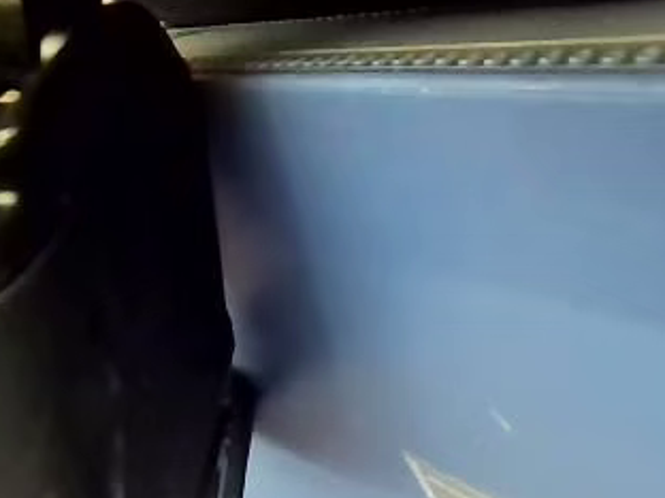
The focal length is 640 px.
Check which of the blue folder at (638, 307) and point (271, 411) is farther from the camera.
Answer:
point (271, 411)
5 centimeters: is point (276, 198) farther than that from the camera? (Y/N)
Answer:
Y
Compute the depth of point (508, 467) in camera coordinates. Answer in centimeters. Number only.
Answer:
7.8
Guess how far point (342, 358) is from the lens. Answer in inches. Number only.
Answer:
3.3
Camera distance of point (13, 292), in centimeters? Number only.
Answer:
4.9
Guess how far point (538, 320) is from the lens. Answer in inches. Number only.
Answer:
2.5
